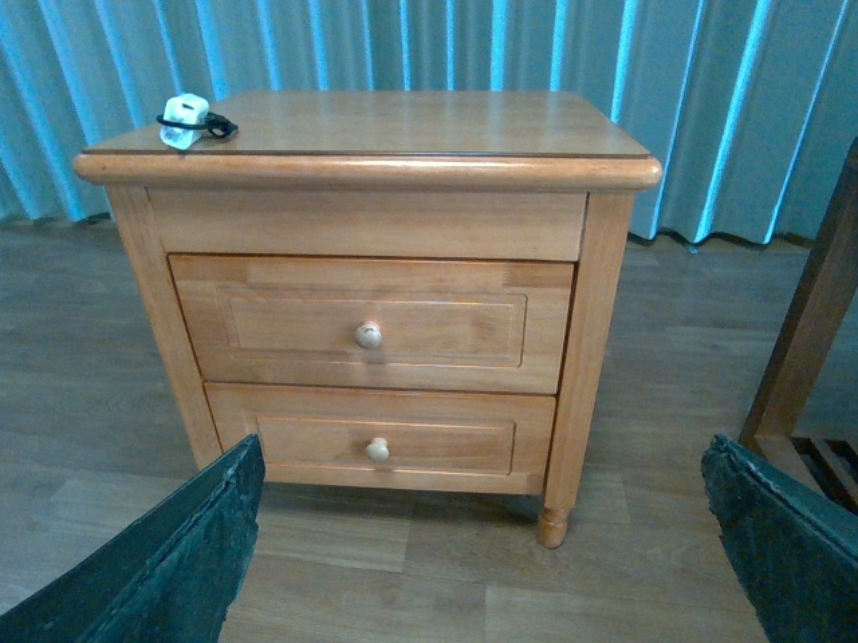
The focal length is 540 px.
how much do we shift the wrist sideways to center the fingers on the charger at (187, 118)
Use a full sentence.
The lateral shift required before the jaws line up with the charger at (187, 118) is 0.200 m to the left.
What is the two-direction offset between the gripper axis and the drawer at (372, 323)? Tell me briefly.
Go 0.065 m to the left and 0.182 m down.
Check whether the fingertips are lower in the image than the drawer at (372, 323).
Yes.
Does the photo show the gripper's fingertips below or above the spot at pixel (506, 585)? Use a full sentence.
The gripper's fingertips appear above the spot at pixel (506, 585) in the photo.
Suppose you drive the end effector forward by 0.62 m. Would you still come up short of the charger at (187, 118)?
No.
